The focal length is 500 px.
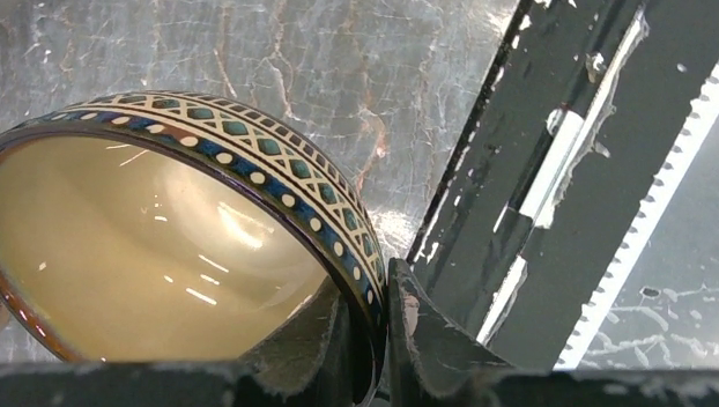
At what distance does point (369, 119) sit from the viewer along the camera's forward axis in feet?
1.060

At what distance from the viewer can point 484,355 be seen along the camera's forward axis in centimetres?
7.6

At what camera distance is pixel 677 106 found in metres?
0.285

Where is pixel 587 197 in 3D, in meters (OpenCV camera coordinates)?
(0.141, -0.004, 0.303)

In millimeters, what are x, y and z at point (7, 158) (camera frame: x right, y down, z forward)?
(-83, -10, 119)

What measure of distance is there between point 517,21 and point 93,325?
0.272 metres

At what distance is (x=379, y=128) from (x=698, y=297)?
0.227m

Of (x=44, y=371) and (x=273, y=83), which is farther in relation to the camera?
(x=273, y=83)

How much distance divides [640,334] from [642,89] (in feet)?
0.505

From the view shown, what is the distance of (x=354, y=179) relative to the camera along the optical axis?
1.088 ft

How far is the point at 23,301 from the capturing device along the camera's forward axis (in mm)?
150

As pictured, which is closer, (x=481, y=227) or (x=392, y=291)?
(x=392, y=291)

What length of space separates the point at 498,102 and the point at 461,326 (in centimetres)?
14.9

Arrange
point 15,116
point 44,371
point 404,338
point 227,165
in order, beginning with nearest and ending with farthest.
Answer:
point 44,371
point 404,338
point 227,165
point 15,116

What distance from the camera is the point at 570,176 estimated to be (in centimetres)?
30.1

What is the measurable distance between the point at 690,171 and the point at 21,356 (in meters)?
0.503

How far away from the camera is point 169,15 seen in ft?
1.098

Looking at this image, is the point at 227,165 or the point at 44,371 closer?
the point at 44,371

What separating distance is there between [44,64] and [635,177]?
0.402m

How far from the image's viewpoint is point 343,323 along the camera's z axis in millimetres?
93

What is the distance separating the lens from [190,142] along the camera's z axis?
0.350ft

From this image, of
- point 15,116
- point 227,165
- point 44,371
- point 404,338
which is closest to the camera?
point 44,371

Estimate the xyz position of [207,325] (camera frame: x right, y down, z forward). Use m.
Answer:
(-0.053, 0.042, 0.175)
